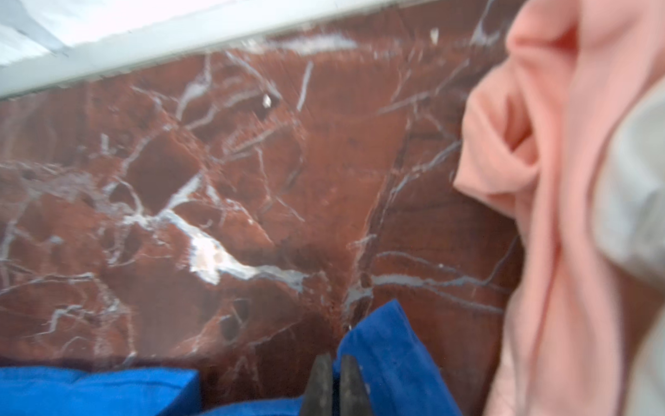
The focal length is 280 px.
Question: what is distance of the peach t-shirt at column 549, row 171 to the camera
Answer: 0.079 metres.

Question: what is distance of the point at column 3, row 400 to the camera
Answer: 0.173 metres.

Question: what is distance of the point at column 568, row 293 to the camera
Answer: 0.080 metres.

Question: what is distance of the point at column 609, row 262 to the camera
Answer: 0.073 metres.

